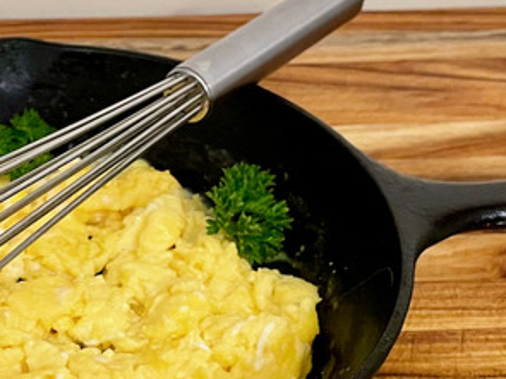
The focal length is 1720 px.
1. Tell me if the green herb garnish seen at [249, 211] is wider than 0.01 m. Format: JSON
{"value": true}
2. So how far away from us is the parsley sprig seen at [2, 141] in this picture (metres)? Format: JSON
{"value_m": 0.549}
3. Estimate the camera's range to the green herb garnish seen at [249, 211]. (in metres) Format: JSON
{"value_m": 0.522}
